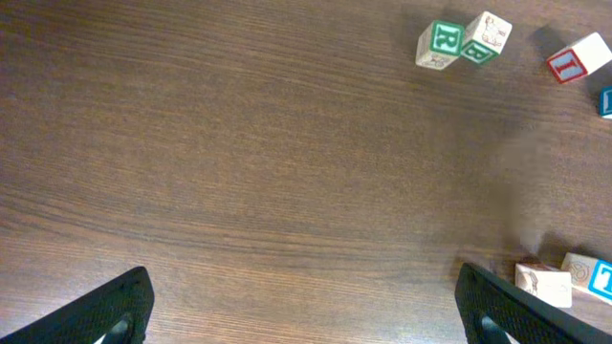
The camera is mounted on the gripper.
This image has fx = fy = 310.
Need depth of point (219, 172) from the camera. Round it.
About 29 centimetres
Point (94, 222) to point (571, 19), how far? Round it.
About 51 centimetres
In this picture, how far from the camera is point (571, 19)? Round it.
About 32 centimetres
